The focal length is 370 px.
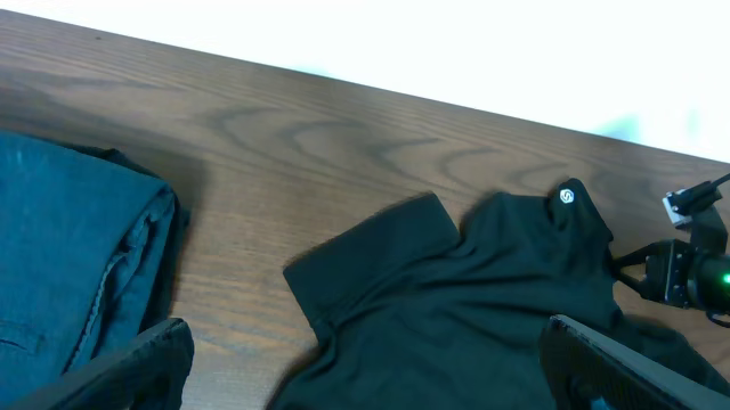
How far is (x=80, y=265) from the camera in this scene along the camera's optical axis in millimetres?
255

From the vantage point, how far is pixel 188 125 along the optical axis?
429 millimetres

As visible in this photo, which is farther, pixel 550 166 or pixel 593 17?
pixel 550 166

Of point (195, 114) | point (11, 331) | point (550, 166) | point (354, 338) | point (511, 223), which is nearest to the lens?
point (11, 331)

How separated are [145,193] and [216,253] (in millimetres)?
123

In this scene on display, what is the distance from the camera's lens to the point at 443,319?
418mm

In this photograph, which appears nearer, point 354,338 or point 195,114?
point 354,338

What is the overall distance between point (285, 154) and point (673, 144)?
0.634 m

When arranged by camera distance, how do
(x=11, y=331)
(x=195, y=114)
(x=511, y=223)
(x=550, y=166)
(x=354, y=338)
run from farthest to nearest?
(x=550, y=166), (x=511, y=223), (x=195, y=114), (x=354, y=338), (x=11, y=331)

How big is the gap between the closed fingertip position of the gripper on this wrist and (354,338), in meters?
0.310

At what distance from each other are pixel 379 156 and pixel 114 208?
0.296 metres

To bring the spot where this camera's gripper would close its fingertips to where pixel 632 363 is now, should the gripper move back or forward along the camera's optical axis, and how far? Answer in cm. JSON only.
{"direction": "back", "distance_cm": 2.6}

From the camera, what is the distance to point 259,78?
47.7 cm

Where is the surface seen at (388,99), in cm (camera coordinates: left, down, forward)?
(-2.7, -14.7, 51.5)

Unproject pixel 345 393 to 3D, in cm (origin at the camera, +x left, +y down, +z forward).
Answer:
(2.4, 18.6, 36.4)

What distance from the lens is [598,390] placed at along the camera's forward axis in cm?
7.3

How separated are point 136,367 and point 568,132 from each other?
2.099 feet

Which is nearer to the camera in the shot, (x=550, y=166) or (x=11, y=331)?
(x=11, y=331)

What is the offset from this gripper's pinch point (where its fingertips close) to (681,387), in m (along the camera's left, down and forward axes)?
(-0.055, -0.002, -0.032)

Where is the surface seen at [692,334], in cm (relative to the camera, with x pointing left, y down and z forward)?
(-44.1, 17.6, 49.9)

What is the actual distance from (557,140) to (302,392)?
0.499m

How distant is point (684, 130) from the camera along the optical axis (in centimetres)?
57.6

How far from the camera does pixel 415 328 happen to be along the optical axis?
1.333ft

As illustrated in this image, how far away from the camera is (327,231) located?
423 millimetres

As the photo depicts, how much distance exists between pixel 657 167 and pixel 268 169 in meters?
0.616

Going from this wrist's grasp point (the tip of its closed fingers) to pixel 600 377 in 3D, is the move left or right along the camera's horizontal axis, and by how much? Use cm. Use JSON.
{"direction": "right", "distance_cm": 4.7}

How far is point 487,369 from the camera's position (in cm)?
40.9
